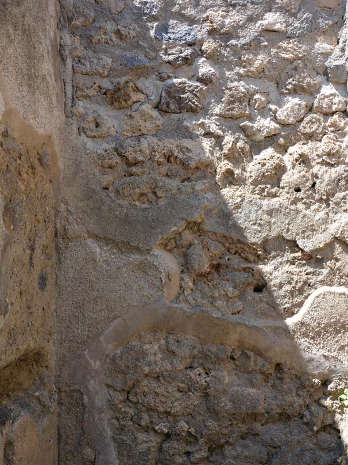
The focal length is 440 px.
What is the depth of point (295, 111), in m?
1.66
